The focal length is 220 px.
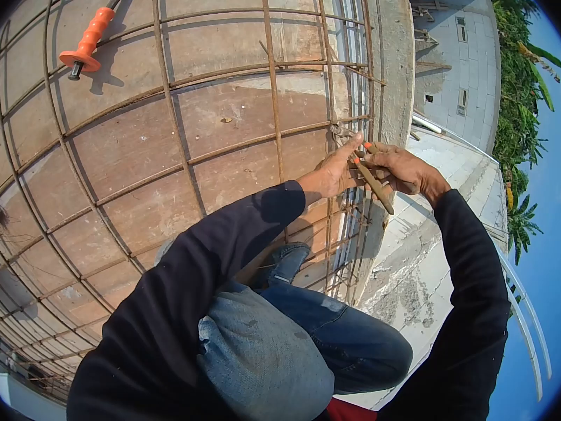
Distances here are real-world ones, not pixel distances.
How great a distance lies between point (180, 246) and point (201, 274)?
0.199 feet

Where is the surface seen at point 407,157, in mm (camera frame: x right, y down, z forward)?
(203, -86, 295)

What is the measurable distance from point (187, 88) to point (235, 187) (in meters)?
0.214

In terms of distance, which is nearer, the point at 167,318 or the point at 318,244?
the point at 167,318

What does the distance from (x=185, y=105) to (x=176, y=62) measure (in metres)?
0.077

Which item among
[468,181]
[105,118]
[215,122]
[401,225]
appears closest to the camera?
[105,118]

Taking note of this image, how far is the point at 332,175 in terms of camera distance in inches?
14.60

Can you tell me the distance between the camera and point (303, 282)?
74.3cm

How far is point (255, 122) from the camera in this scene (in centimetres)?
37.8

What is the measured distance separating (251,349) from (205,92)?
0.357m

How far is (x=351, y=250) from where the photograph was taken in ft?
2.685

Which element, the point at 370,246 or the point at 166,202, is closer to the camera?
the point at 166,202

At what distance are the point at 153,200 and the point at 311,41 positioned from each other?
44.2 centimetres

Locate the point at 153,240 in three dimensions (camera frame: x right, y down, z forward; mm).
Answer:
(-251, 58, 374)

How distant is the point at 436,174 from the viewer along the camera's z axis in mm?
264

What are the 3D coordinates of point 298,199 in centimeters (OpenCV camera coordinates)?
(2.9, -1.7, 34.6)

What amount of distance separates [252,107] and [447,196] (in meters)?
0.360

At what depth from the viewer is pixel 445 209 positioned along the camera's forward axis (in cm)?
25.5

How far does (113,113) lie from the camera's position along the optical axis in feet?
0.765

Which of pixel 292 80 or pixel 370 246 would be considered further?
pixel 370 246

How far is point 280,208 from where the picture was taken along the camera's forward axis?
32.6cm

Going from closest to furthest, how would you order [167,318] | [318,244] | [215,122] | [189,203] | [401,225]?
1. [167,318]
2. [215,122]
3. [189,203]
4. [318,244]
5. [401,225]

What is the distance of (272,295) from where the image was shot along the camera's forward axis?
1.617 ft
